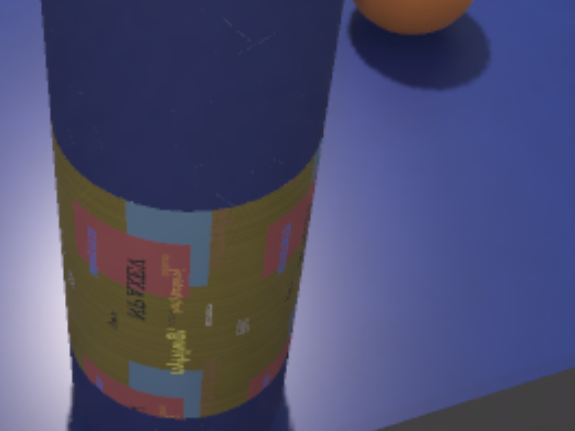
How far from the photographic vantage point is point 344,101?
1.979 feet

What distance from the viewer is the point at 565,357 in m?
0.509

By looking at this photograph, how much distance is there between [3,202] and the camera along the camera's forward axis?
1.759 ft

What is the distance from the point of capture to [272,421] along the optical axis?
470 mm

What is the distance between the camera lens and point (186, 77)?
11.72 inches

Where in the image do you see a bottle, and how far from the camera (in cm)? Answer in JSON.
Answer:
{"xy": [189, 55], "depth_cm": 29.2}

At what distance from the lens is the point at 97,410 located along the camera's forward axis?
44.2cm

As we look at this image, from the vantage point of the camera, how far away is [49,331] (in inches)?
19.31
